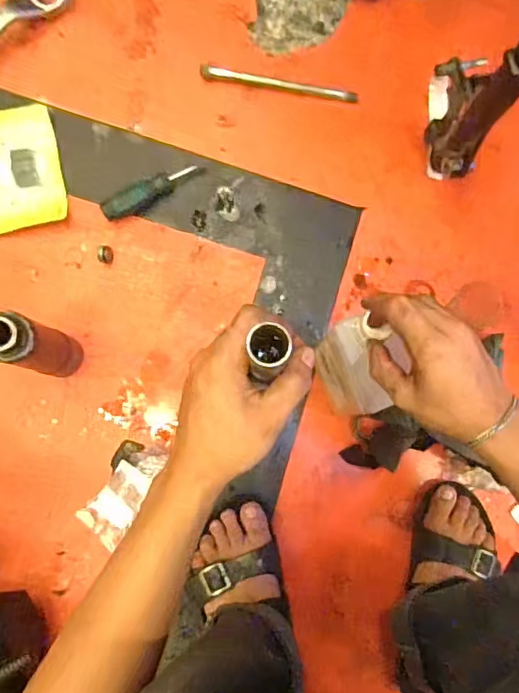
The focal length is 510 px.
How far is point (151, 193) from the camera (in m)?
0.620
